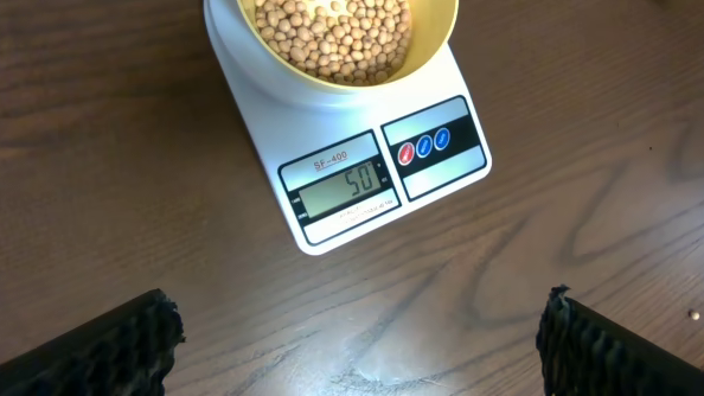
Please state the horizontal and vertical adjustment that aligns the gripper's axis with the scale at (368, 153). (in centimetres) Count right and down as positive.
0.4, 2.2

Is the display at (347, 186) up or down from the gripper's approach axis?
down

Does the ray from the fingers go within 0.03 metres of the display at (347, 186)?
No.

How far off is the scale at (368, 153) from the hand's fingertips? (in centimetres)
16.7

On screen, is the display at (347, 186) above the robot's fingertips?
Yes.

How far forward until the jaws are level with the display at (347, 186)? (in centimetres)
15.3

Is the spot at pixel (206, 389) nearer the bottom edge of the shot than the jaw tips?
Yes.

